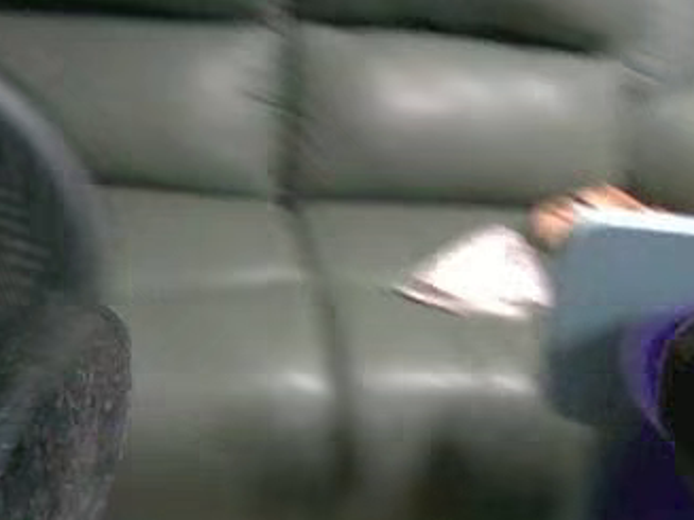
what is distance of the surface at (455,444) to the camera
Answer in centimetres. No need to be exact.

83 centimetres

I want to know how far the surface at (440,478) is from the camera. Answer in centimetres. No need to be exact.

83 centimetres

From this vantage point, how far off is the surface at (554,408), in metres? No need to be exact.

0.78 metres

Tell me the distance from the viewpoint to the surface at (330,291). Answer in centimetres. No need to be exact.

95 centimetres

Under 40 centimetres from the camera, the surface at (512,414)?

no

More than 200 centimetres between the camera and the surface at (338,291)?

no

